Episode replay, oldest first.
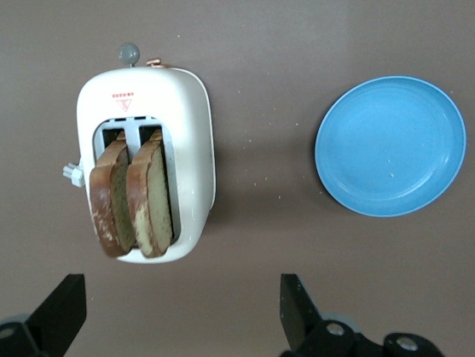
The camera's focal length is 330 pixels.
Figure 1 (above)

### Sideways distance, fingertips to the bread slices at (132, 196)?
0.054m left

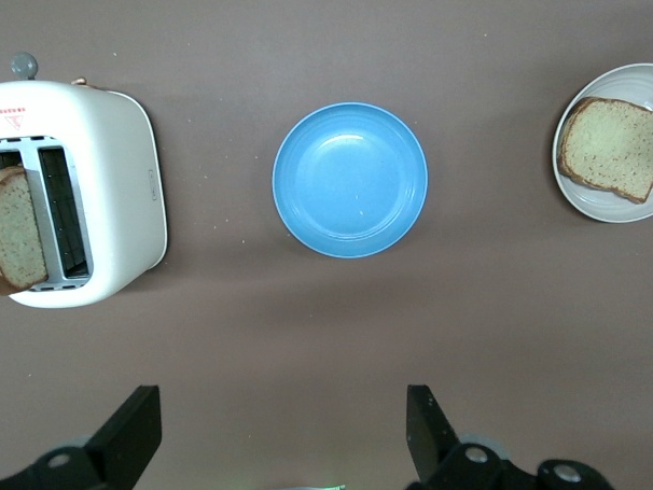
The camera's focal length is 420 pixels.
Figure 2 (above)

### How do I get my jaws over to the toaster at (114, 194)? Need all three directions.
0.186m left, 0.082m up, 0.256m forward

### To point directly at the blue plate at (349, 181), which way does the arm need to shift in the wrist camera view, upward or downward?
up

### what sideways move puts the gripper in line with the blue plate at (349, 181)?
0.059m right

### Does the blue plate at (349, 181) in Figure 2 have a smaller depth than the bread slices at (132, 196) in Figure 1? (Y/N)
N

